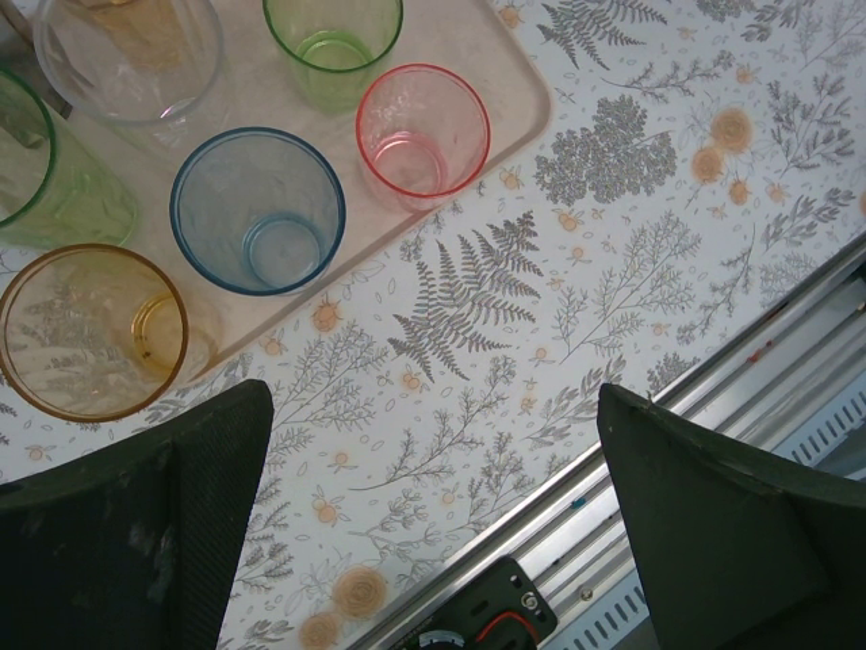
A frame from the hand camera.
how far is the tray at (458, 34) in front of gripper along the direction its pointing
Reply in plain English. I'd say 37 centimetres.
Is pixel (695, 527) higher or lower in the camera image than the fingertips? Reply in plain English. Pixel (695, 527) is lower in the camera image.
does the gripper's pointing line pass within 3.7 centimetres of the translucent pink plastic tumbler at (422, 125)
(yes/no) no
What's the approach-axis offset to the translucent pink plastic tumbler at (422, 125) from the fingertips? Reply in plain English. Still 30 centimetres.
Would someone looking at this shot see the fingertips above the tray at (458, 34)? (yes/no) No.
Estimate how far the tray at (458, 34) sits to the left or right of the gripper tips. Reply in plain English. Approximately 2 centimetres to the right.
